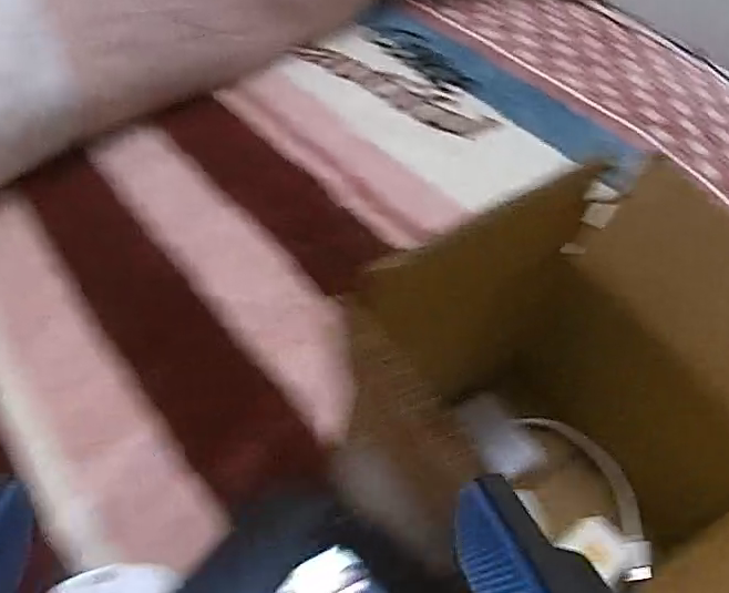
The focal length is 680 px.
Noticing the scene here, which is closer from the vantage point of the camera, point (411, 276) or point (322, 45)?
point (411, 276)

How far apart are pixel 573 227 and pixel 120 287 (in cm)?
29.5

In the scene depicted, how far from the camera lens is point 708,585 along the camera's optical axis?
0.793ft

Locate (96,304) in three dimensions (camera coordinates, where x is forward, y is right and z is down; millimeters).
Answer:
(428, -177, 5)

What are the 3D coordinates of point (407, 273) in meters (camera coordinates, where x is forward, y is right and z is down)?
(0.240, 0.015, -0.008)

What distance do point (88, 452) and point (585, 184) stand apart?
11.57 inches

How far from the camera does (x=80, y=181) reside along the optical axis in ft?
1.704

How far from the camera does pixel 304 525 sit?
200 millimetres

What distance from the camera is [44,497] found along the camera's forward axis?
33.0 centimetres

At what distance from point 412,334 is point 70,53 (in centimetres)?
39.7

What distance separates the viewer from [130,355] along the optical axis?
402 millimetres

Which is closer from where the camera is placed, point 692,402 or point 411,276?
point 411,276

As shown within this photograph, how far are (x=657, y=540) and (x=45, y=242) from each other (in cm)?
46.2

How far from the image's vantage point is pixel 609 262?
1.048 feet

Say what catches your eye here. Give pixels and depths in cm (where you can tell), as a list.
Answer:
- open cardboard box (669,315): 30.4 cm
- cable (623,488)

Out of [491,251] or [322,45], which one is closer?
[491,251]

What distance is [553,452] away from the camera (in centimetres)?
38.4

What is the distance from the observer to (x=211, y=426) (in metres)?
0.372
